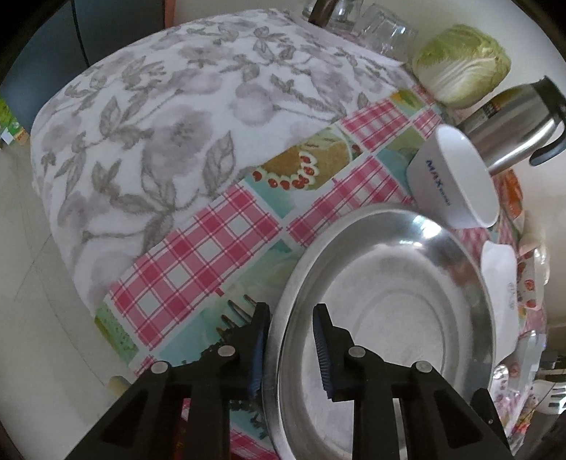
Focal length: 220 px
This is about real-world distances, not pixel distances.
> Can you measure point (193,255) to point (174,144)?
Straight line: 104 mm.
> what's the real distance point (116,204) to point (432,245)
Around 290 mm, point to point.
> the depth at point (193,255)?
It's about 149 mm away.
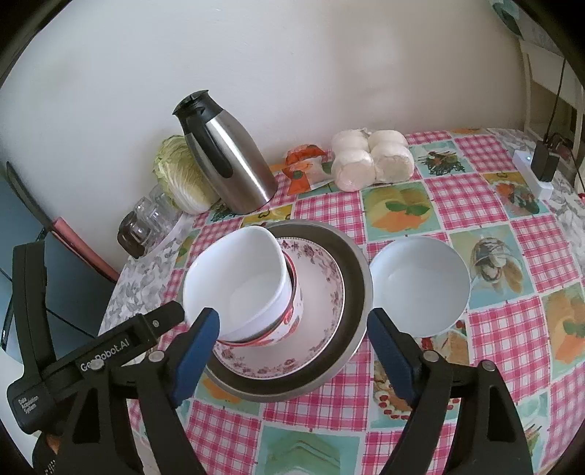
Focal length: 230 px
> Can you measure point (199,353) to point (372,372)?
Straight line: 201 mm.
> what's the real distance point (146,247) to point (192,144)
Around 388 mm, point to point.
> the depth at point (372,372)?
It's about 209 mm away.
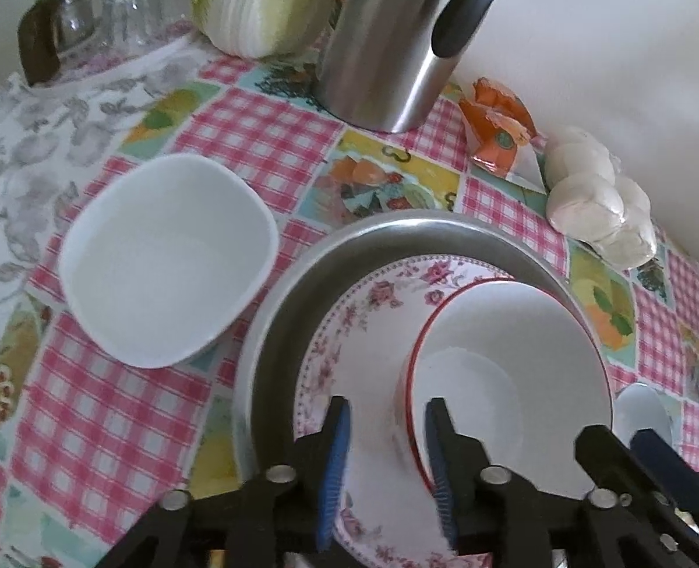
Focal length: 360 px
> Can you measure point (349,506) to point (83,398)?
Straight line: 170 mm.
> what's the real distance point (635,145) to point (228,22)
Around 553 mm, point to point.
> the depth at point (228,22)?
It's about 257 mm away.
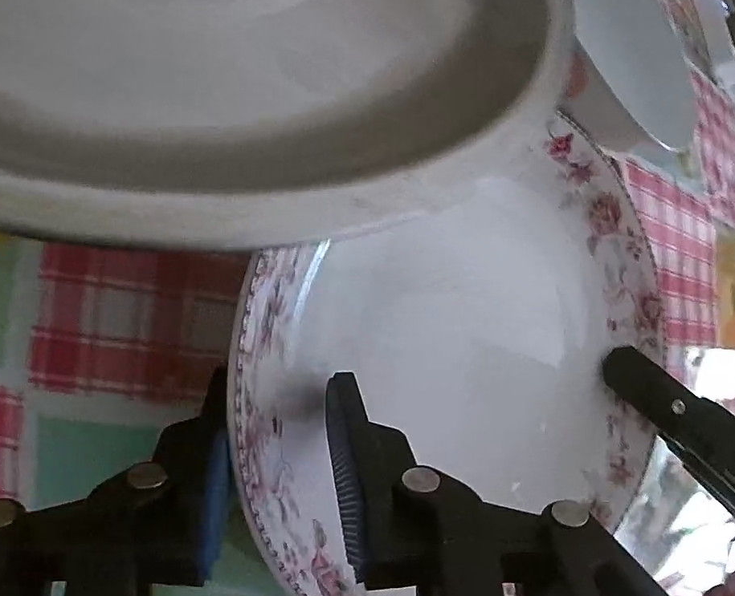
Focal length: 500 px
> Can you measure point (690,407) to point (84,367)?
Straight line: 205 mm.
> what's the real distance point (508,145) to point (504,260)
Around 74 mm, point to point.
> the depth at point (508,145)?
It's about 101 mm away.
